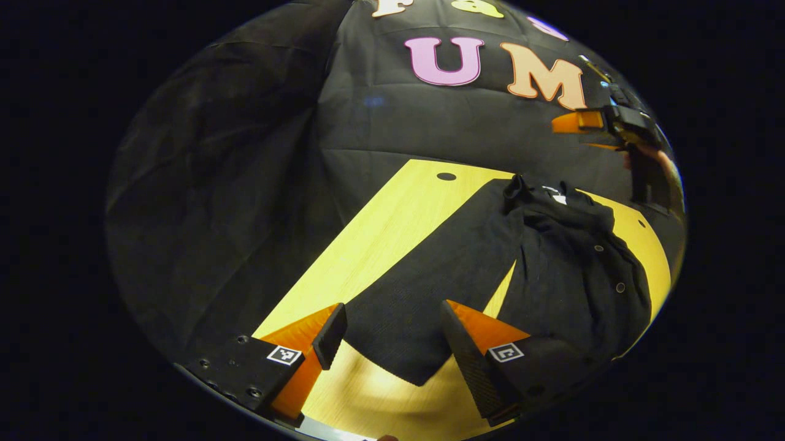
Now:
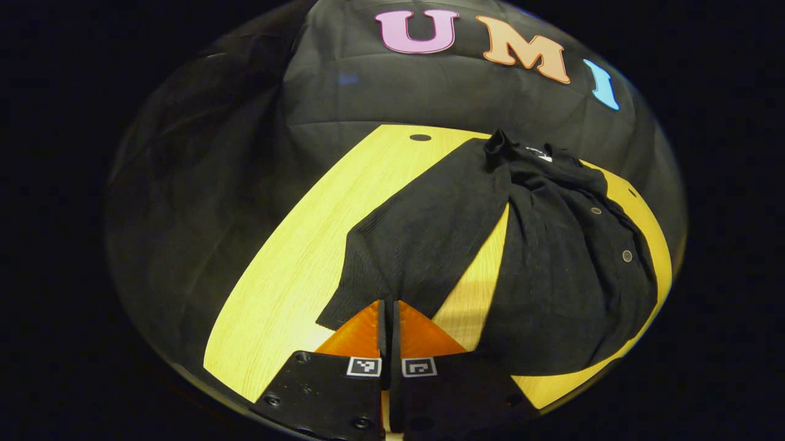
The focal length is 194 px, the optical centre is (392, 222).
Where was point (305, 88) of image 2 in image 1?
[338, 112]
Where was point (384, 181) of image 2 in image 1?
[415, 220]
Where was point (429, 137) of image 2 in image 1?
[454, 176]
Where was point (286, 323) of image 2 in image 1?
hidden
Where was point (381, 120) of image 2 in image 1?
[409, 153]
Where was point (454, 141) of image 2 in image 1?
[477, 182]
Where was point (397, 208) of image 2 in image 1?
[426, 246]
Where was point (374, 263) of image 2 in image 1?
[406, 291]
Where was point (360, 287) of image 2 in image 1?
[394, 308]
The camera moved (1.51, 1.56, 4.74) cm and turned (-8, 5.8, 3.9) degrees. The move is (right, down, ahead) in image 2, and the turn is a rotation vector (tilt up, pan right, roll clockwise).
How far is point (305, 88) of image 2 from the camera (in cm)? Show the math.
In image 1: (338, 112)
Lens distortion: too large to triangulate
Estimated depth ≈ 50.9 cm
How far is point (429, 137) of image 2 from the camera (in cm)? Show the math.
In image 1: (454, 176)
Lens distortion: too large to triangulate
Estimated depth ≈ 41.1 cm
